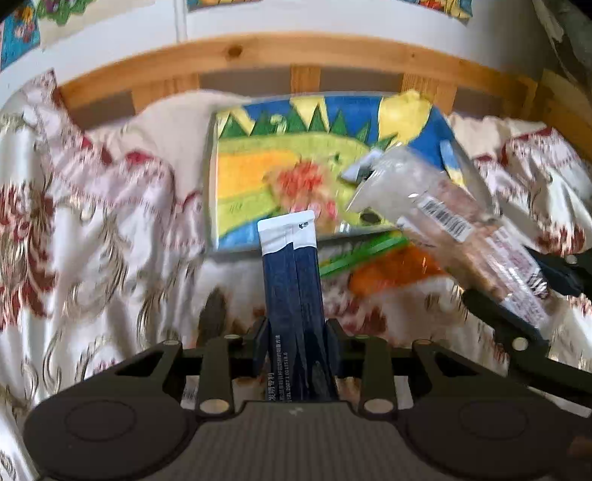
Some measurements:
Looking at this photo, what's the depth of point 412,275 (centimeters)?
27.0cm
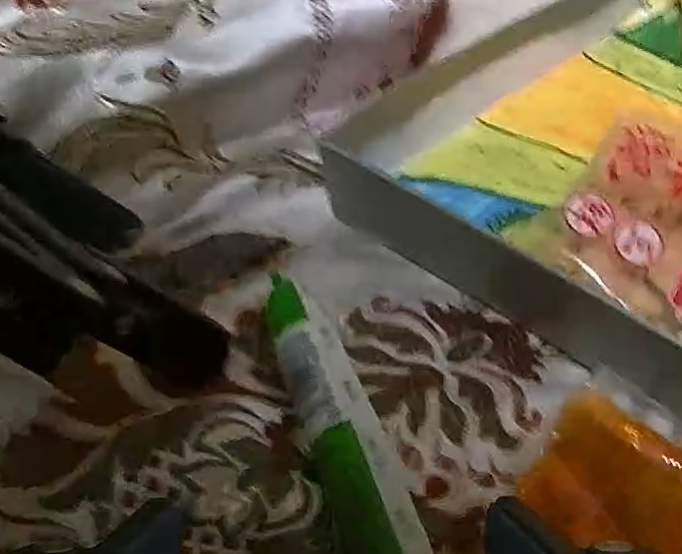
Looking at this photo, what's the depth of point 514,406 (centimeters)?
20.9cm
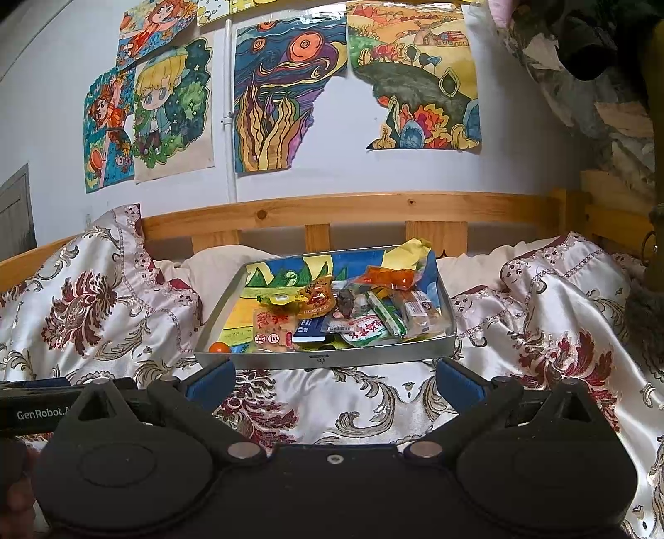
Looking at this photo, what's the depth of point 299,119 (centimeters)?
58.0cm
